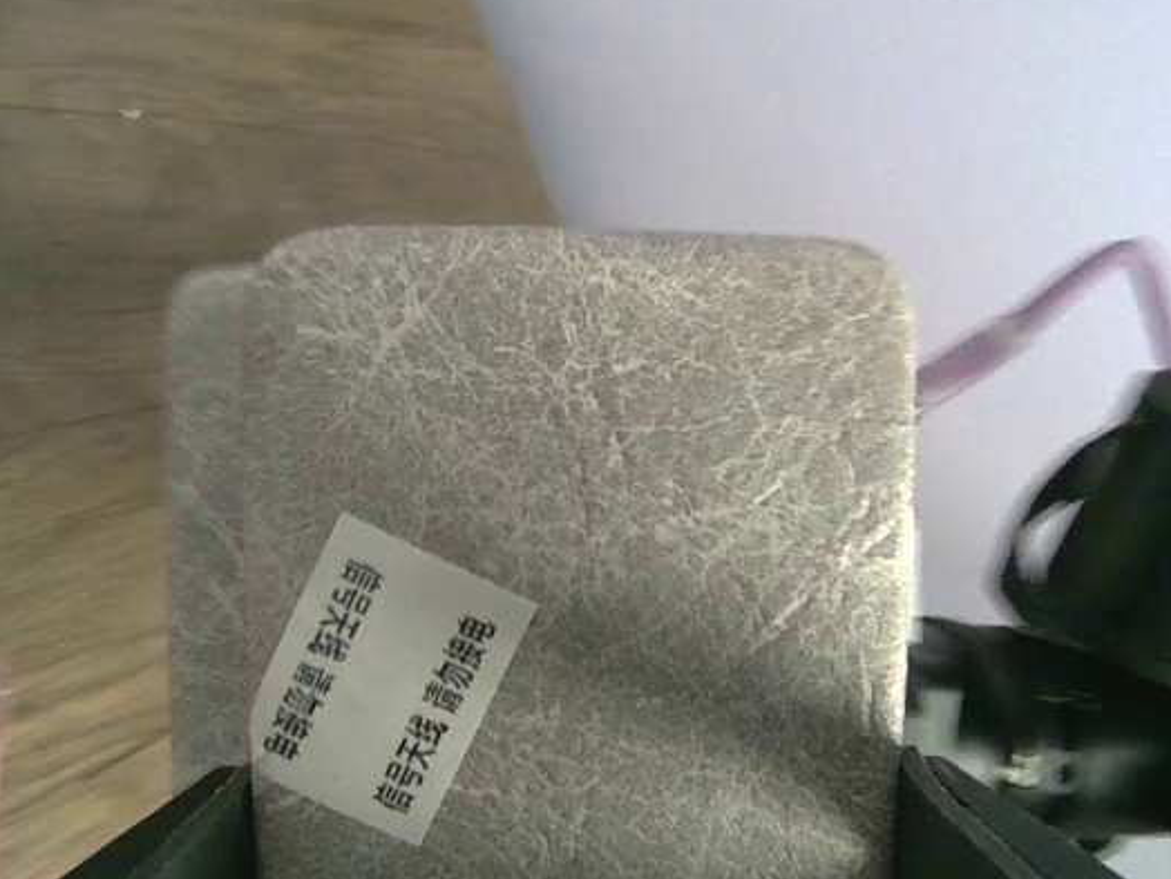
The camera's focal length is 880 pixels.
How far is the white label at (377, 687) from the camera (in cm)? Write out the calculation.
Physical span ≈ 2.5 cm
Opposite edges: (322, 802), (439, 560)
Apparent span = √((439 - 322)² + (802 - 560)²) = 269 px
Distance from the camera = focal length × physical span / apparent span = 880 × 2.5 / 269 = 8.2 cm
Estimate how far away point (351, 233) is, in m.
0.082
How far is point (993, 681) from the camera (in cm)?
21.4
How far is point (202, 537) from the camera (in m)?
0.087
